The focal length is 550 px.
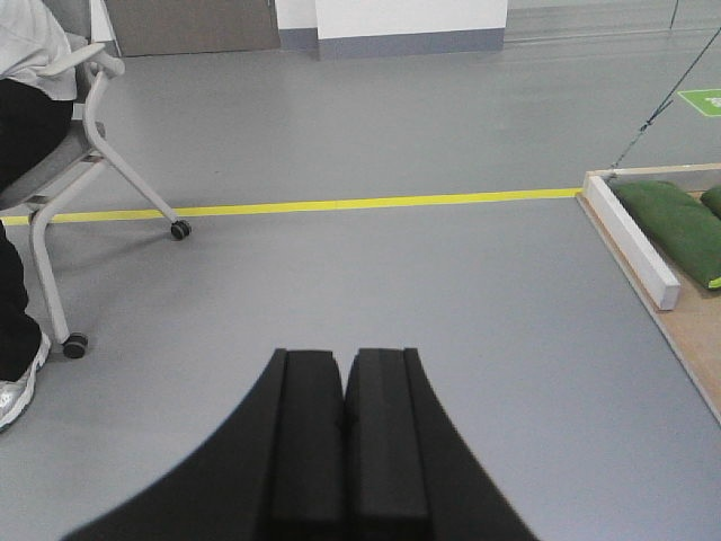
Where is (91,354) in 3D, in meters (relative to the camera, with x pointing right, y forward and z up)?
(-0.616, 1.357, -0.263)

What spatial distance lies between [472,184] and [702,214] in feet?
2.179

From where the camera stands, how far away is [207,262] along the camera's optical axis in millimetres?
1627

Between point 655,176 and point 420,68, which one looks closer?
point 655,176

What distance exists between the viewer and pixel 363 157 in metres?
2.096

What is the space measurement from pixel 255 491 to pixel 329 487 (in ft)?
0.048

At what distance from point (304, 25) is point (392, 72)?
69.2 centimetres

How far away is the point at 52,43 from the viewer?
1232 millimetres

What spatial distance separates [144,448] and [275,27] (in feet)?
8.540

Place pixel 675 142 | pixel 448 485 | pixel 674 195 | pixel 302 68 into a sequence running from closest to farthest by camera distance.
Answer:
pixel 448 485 < pixel 674 195 < pixel 675 142 < pixel 302 68

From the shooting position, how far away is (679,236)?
143.6 cm

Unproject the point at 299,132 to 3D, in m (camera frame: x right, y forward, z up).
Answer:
(-0.201, 2.316, 0.469)

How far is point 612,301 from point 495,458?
0.558 metres

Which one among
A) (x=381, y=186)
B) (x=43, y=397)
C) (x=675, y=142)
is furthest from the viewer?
(x=675, y=142)

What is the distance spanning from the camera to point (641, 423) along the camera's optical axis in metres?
1.102

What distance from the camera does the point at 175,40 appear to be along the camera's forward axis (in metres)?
3.214

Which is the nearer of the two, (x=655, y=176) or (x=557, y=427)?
(x=557, y=427)

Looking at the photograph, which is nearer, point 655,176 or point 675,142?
point 655,176

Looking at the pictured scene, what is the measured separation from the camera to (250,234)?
1723 mm

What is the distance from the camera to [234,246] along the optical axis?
1.683m

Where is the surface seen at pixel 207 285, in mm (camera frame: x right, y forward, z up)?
(-384, 1538, -111)

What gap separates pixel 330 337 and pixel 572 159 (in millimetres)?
1167

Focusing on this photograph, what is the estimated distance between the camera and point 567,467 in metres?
1.038
